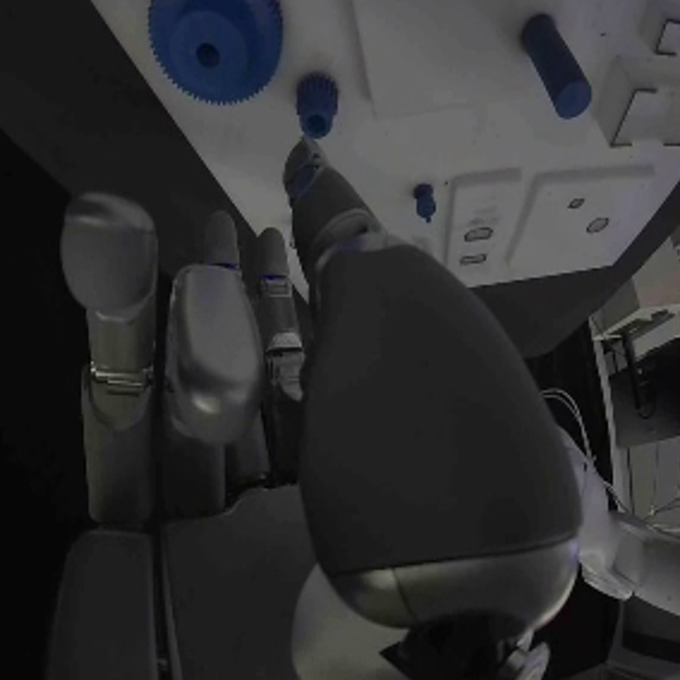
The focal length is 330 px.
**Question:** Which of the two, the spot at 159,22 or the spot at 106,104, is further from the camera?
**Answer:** spot at 106,104

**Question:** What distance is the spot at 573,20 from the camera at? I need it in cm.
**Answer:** 9.0

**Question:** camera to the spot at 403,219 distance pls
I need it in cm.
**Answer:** 24.6

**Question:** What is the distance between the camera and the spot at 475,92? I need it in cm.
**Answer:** 13.2

